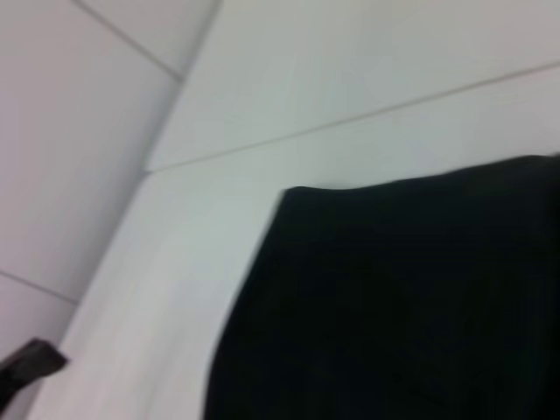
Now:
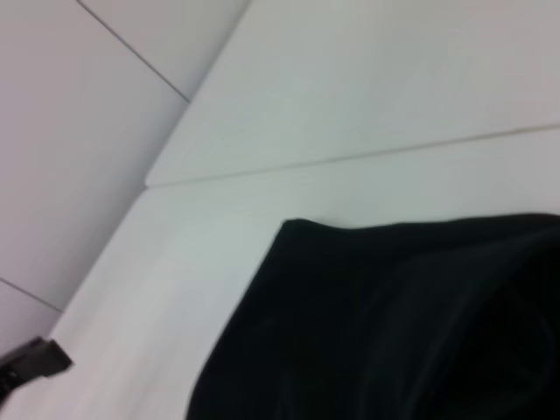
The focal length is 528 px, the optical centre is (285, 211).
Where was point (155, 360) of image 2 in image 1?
[170, 341]
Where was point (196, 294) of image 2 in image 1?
[204, 273]
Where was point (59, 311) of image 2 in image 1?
[76, 304]
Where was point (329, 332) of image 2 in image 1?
[336, 297]
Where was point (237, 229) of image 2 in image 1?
[239, 205]
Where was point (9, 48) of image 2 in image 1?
out of view
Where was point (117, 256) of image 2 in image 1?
[126, 244]
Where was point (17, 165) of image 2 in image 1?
[18, 163]
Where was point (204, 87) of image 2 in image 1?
[196, 65]
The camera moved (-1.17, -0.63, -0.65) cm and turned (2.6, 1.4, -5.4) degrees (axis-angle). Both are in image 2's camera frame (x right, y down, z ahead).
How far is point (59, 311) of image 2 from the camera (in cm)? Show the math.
Match in image 1: (76, 304)
Lens distortion: small
With the camera's turn undone = (76, 304) rotated by (-2.6, -1.4, 5.4) degrees = (50, 309)
Parallax in x = 50 - 59 = -9 px, too small to triangulate
Depth: about 84.1 cm
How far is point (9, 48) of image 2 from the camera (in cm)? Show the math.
Match in image 1: out of view, so can't triangulate
Depth: about 76.1 cm
